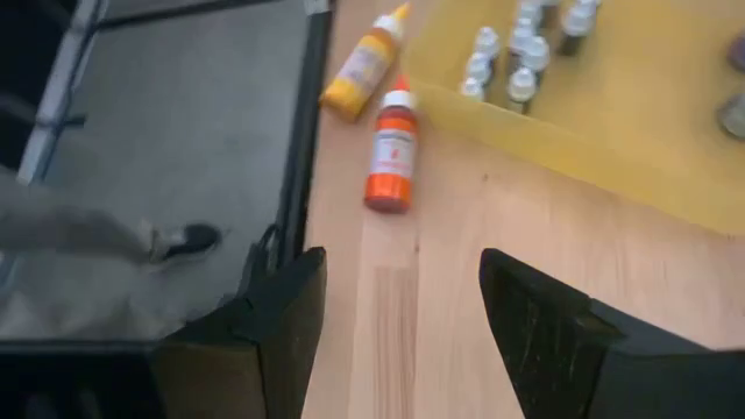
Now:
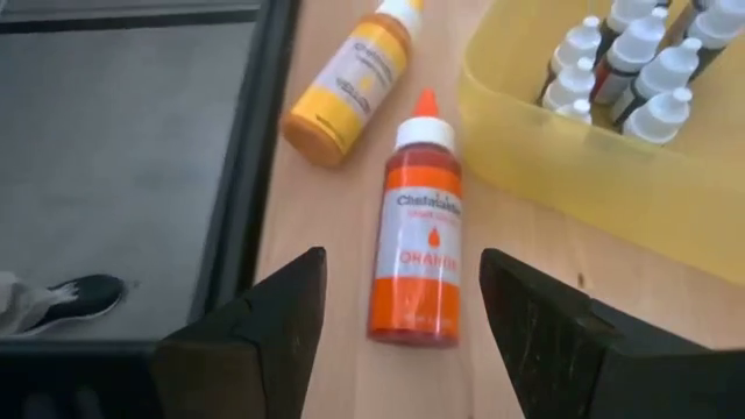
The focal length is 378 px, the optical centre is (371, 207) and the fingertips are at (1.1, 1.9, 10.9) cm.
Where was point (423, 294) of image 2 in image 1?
[390, 180]
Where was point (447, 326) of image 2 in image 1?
[402, 196]
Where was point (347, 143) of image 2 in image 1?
[358, 108]
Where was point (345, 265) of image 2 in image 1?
[359, 175]
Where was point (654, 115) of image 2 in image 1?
[515, 83]
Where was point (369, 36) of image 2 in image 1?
[369, 44]
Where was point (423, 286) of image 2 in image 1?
[390, 177]
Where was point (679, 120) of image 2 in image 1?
[528, 85]
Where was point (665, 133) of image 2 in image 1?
[524, 92]
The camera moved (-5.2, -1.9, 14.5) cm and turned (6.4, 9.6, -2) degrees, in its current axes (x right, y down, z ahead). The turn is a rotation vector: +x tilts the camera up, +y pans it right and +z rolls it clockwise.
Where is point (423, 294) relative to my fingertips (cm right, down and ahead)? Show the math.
In image 1: (390, 180)
Lens distortion: small
With the camera's turn undone = (390, 180) rotated by (-6.4, -9.6, 2) degrees = (327, 222)
Parallax in x = 327 − 423 = -96 px
Pixels from centre = 327 − 371 = -44 px
Depth = (focal length × move right − pixels from centre × move ahead) ÷ parallax = (378 × (-5.2) − (-44) × 14.5) ÷ (-96) = (-1965.6 − (-638)) ÷ (-96) = -1327.6 ÷ (-96) = 13.8 cm
Right of the camera = (x − centre x) × depth ÷ focal length = (423 − 371) × 13.8 ÷ 378 = 1.9 cm
Down from the camera = (y − centre y) × depth ÷ focal length = (294 − 207) × 13.8 ÷ 378 = 3.2 cm
Offset = (right, down, depth) − fingertips = (1.9, 3.2, 13.8) − (1.1, 1.9, 10.9) = (0.8, 1.3, 2.9) cm
Between the fingers? no
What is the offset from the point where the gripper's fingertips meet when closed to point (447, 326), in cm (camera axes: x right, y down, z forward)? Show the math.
In image 1: (402, 196)
Lens distortion: small
With the camera's turn undone = (402, 196) rotated by (-6.4, -9.6, 2) degrees = (338, 238)
Parallax in x = 338 − 447 = -109 px
Pixels from centre = 338 − 371 = -33 px
Depth = (focal length × move right − pixels from centre × move ahead) ÷ parallax = (378 × (-5.2) − (-33) × 14.5) ÷ (-109) = (-1965.6 − (-478.5)) ÷ (-109) = -1487.1 ÷ (-109) = 13.6 cm
Right of the camera = (x − centre x) × depth ÷ focal length = (447 − 371) × 13.6 ÷ 378 = 2.7 cm
Down from the camera = (y − centre y) × depth ÷ focal length = (326 − 207) × 13.6 ÷ 378 = 4.3 cm
Offset = (right, down, depth) − fingertips = (2.7, 4.3, 13.6) − (1.1, 1.9, 10.9) = (1.6, 2.4, 2.7) cm
Between the fingers? no
